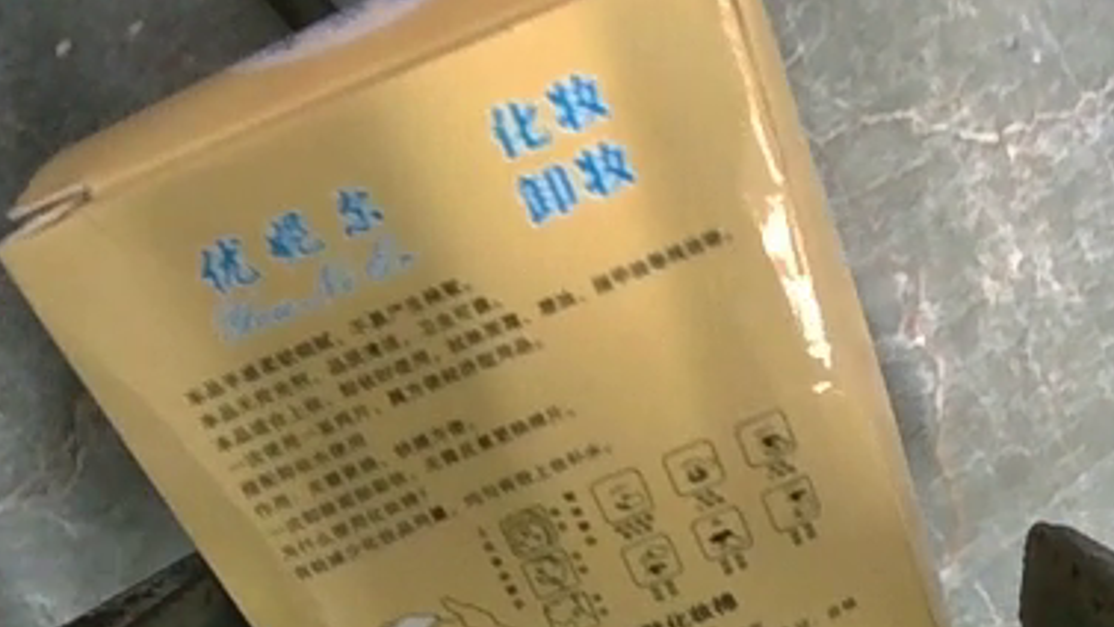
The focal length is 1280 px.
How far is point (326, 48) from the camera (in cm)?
10.9
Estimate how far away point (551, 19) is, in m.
0.100
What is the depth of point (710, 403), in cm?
11.6
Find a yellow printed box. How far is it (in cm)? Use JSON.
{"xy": [438, 288], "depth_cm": 10.9}
